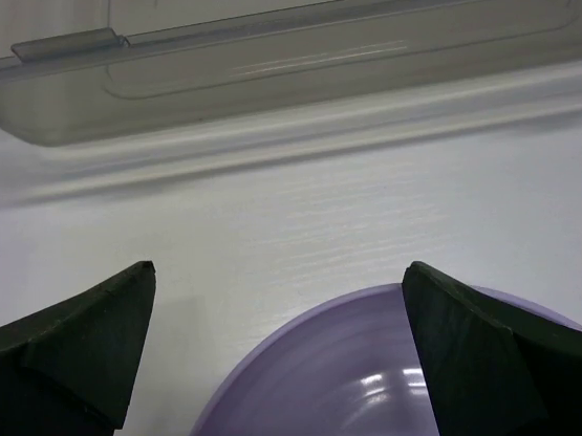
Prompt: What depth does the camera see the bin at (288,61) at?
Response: 19.9 centimetres

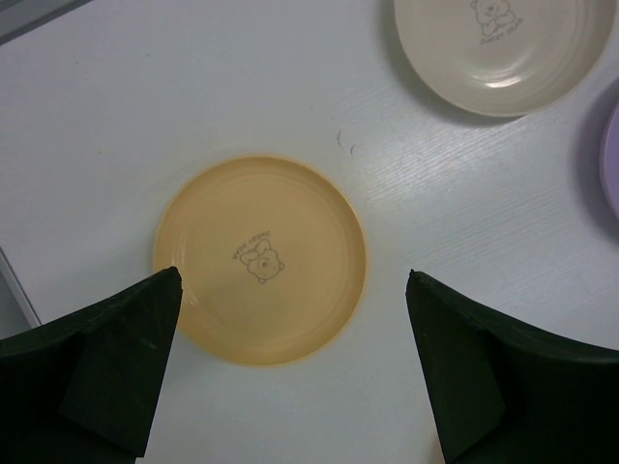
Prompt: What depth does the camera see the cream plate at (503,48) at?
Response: 35.3 centimetres

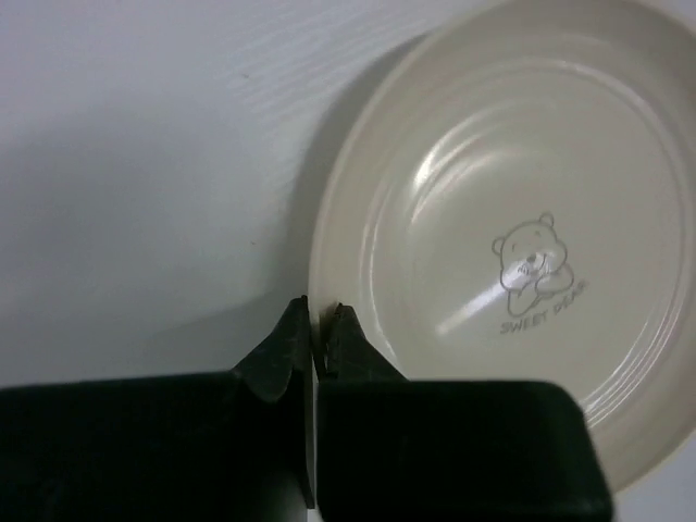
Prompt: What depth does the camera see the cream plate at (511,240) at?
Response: 15.2 centimetres

